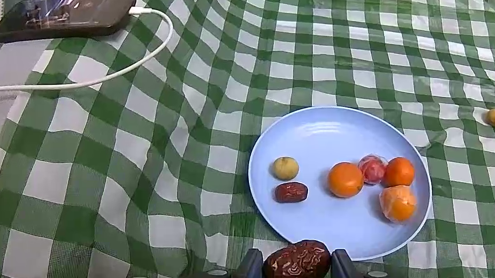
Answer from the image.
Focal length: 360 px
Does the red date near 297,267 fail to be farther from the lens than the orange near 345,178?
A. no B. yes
B
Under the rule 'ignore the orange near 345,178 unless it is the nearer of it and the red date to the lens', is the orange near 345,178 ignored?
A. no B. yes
B
